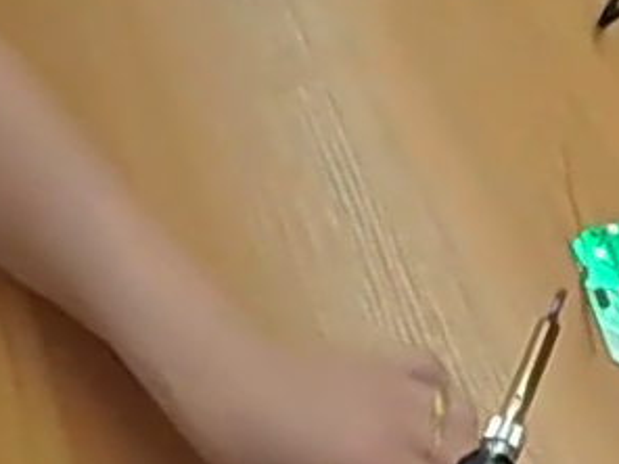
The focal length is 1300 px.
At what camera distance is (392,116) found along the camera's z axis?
649mm

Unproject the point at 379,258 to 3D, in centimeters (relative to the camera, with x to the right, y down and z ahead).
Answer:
(3.2, 1.2, 59.9)

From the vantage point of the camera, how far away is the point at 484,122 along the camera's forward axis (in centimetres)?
65.2

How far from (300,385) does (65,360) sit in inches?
5.58

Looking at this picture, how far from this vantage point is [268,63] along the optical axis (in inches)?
25.73

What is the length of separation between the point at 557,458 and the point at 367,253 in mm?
125

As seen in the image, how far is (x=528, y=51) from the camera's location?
0.678 meters

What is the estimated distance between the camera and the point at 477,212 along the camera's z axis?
0.625m

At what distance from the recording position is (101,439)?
0.588m

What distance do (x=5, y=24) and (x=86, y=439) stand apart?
21.1 centimetres

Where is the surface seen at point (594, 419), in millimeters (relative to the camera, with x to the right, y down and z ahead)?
(125, 82, 568)

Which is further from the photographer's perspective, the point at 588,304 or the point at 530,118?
the point at 530,118

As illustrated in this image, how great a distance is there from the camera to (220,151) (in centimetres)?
61.5

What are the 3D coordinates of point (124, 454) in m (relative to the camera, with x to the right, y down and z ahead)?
(-0.081, 0.097, 0.585)

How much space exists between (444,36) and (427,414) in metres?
0.241

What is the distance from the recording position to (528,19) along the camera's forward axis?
2.258 ft

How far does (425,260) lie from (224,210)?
0.096m

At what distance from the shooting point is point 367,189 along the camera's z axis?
62.3 cm

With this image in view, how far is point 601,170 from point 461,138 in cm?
7.2
